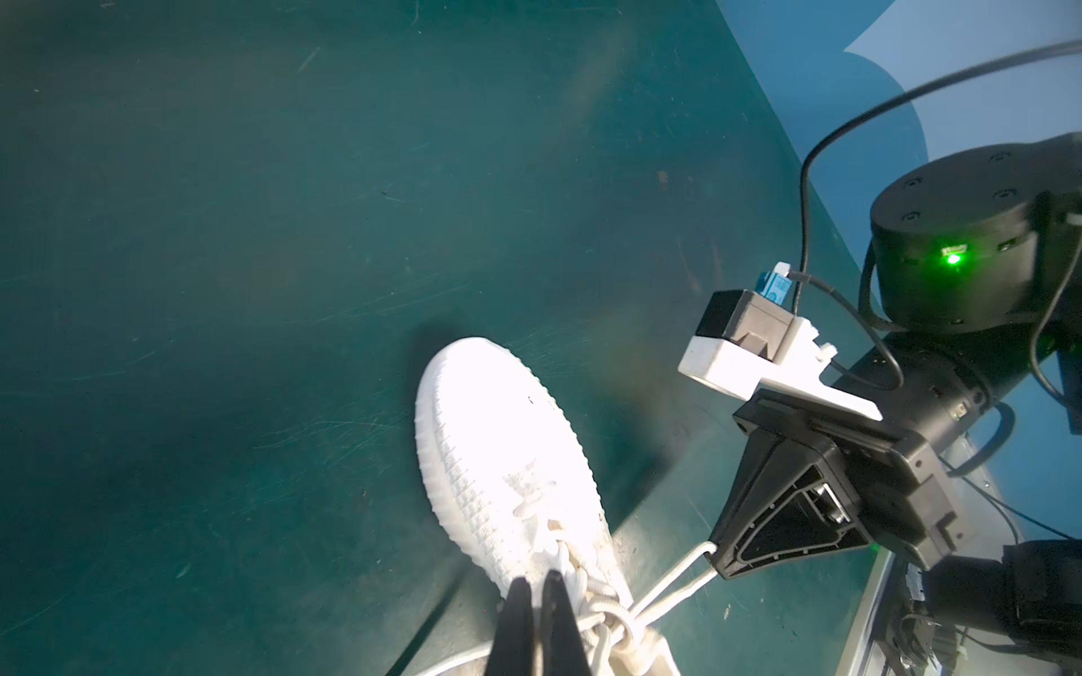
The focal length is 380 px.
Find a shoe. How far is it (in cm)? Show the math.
Location: (505, 470)
Edges: (482, 568), (595, 485)
Apparent size = sqrt((595 - 482)^2 + (568 - 485)^2) = 140 px
True size ≈ 7.5 cm
Depth = focal length * true size / apparent size = 380 * 7.5 / 140 = 20.4 cm
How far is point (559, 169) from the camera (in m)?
0.31
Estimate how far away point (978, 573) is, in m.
0.35
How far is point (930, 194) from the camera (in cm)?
17.7
